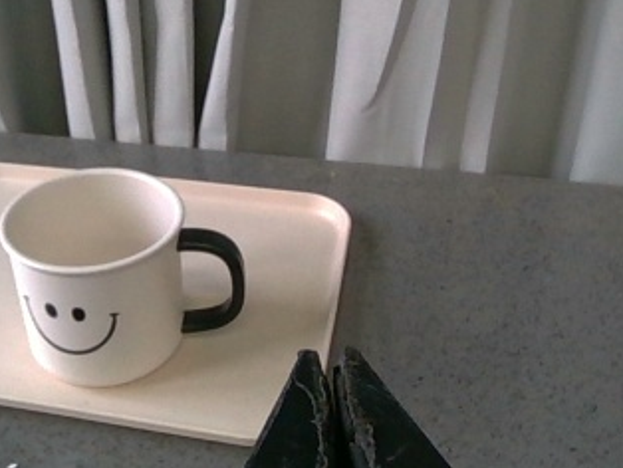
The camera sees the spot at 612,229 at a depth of 564 mm.
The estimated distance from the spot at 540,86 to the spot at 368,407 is 549 mm.
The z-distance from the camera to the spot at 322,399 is 88 mm.
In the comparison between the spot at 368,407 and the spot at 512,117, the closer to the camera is the spot at 368,407.
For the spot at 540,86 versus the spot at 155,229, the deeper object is the spot at 540,86.
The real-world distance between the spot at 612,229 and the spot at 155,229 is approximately 322 mm.
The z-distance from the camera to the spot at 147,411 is 410 mm.
